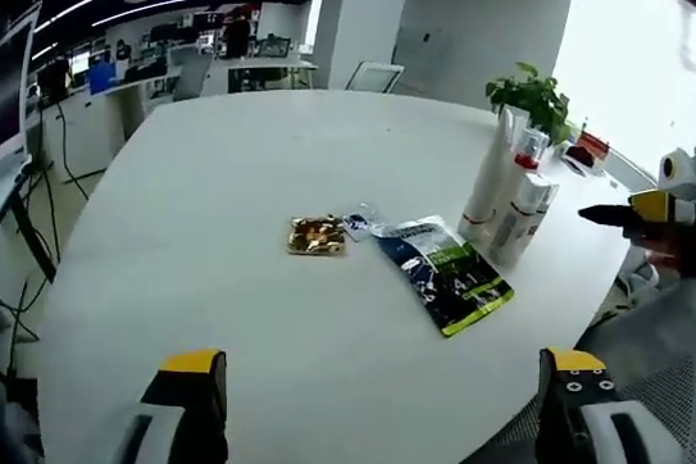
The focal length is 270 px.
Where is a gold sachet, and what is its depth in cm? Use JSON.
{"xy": [317, 233], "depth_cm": 31.8}
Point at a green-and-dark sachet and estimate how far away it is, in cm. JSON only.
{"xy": [444, 274], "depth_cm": 29.7}
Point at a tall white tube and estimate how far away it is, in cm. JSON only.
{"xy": [485, 177], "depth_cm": 30.7}
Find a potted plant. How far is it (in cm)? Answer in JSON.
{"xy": [533, 92], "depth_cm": 80.1}
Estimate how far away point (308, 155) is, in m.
0.485
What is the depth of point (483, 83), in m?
2.443
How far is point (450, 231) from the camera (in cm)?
36.6
